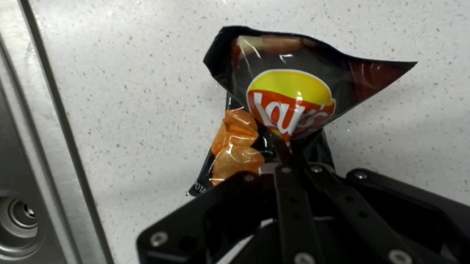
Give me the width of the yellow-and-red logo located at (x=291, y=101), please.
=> 4.6 centimetres.
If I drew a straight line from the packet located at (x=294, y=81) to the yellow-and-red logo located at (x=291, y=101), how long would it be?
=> 1.1 centimetres.
